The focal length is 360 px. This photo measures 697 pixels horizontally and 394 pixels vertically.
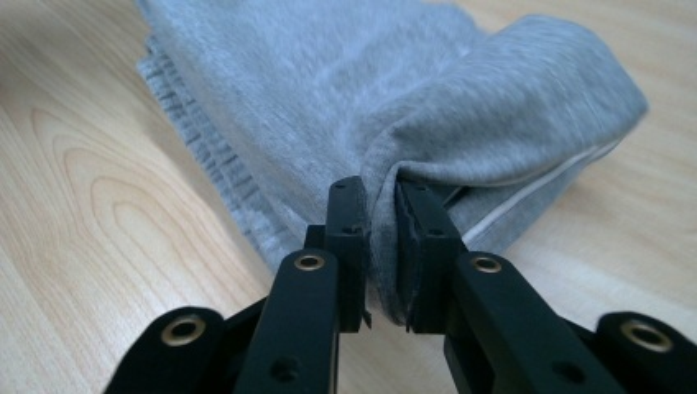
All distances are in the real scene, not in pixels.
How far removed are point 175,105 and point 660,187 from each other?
0.740 ft

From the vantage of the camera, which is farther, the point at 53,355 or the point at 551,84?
the point at 53,355

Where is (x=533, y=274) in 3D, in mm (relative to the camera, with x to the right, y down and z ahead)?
(72, 30, 138)

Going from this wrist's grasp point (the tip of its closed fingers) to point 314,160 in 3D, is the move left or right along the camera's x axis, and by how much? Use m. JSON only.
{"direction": "left", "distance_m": 0.018}

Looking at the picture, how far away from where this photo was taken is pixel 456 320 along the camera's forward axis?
0.233ft

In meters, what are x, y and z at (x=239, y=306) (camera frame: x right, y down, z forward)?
(-0.042, 0.043, 0.139)

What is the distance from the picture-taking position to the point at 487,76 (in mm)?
99

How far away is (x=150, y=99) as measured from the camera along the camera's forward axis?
0.667 ft

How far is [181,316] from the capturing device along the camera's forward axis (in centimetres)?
6.0

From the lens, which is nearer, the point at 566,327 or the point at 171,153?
the point at 566,327

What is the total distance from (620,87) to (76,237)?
218mm

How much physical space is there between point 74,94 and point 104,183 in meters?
0.077

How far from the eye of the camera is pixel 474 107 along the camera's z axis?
0.317ft

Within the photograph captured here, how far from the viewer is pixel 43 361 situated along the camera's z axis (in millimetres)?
134

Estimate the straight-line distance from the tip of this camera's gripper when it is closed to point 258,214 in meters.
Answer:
0.053

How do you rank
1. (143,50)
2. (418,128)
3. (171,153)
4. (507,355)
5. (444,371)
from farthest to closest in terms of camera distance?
(143,50), (171,153), (444,371), (418,128), (507,355)

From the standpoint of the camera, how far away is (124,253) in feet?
0.507

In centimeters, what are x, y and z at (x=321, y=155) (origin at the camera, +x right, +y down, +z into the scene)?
(-0.8, -1.2, 10.3)

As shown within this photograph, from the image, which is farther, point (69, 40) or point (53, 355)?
point (69, 40)

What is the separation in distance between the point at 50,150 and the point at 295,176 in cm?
16.9

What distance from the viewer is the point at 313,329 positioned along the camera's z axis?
54 millimetres

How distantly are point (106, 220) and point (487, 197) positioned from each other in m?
0.164

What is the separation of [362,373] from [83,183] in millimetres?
161

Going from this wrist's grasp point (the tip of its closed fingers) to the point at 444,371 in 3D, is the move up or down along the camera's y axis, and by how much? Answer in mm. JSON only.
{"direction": "down", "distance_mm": 54}

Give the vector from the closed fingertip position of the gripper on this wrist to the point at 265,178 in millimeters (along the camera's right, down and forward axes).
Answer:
(-36, -13, 5)

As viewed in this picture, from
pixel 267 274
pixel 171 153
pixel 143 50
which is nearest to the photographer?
pixel 267 274

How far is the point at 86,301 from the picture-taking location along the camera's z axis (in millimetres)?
145
